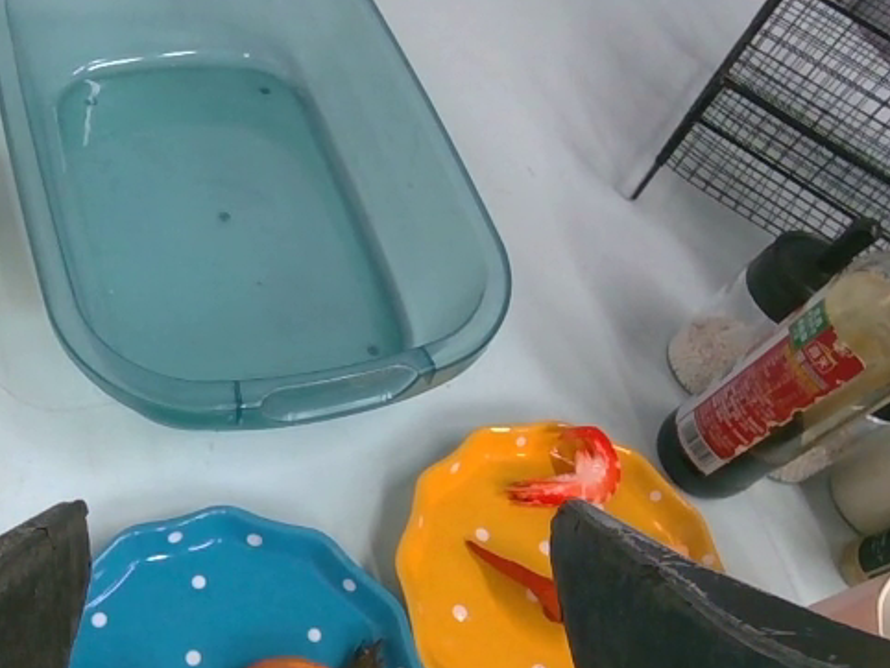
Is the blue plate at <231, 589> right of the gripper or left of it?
Left.
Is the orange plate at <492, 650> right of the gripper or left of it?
Right.
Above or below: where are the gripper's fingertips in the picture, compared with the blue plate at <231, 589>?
Above.
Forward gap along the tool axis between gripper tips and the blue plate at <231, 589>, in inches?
4.4 in.
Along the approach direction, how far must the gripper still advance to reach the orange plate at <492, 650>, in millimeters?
93 mm.
